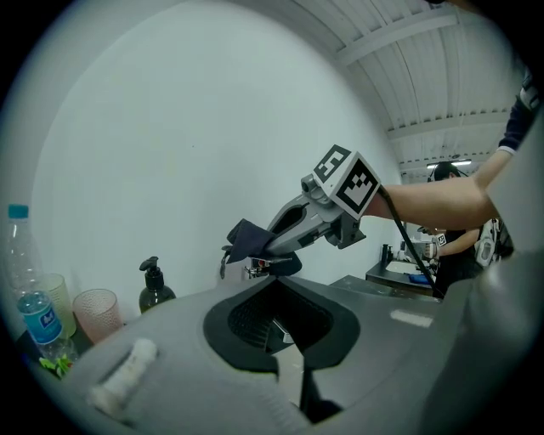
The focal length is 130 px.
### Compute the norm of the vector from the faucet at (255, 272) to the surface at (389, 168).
Roughly 196.1 centimeters in a straight line.

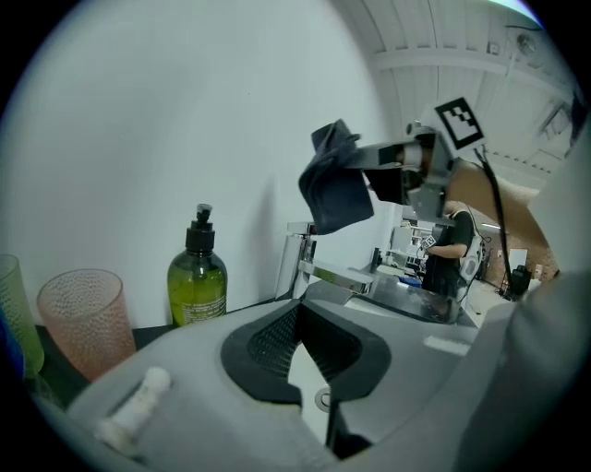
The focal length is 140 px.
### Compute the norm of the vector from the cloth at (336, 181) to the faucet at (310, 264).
Roughly 13.0 centimeters in a straight line.

